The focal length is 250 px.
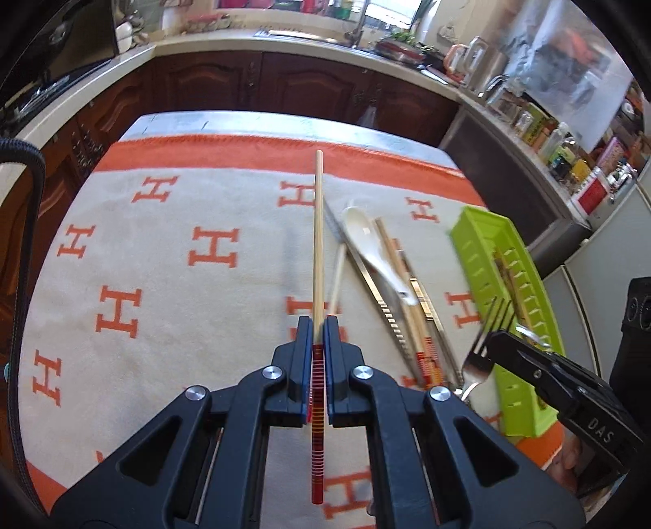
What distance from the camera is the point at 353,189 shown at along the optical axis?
12.44 inches

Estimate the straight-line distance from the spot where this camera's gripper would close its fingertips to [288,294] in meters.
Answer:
0.086

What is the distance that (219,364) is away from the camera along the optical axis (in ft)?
0.539

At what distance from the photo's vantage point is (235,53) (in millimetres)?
540

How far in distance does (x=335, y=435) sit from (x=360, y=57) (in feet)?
2.947

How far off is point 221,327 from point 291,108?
78.6cm

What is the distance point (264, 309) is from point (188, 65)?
797 millimetres

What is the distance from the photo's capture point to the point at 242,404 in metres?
0.063

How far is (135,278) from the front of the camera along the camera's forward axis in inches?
7.14

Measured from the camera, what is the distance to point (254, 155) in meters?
0.314

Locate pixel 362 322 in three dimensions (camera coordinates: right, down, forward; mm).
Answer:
(38, 60, 213)

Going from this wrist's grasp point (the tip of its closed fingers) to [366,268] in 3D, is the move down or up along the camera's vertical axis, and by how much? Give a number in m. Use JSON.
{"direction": "up", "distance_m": 0.021}

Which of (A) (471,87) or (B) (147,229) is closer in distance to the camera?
(B) (147,229)

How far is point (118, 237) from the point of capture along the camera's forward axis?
198 mm

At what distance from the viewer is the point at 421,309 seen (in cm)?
23.2

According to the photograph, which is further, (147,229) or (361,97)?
(361,97)

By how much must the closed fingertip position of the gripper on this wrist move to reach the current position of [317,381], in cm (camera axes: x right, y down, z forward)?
(0.0, 2.3, -2.6)

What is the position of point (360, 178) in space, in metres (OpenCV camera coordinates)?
(0.058, -0.106, 0.336)

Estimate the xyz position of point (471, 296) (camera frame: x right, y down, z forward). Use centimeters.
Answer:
(18.5, 5.1, 26.1)

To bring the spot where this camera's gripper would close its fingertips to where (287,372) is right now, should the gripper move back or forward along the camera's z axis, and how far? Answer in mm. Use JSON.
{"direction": "back", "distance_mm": 48}

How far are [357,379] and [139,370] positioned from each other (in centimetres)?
17.2

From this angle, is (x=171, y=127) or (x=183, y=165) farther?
(x=171, y=127)

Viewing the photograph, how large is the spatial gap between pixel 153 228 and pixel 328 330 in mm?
213

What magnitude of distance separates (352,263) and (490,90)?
1.046m

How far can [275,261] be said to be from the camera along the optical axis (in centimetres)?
22.8

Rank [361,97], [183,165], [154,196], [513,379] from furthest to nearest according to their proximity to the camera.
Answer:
[361,97] > [183,165] > [154,196] > [513,379]

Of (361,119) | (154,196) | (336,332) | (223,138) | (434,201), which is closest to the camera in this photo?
(336,332)
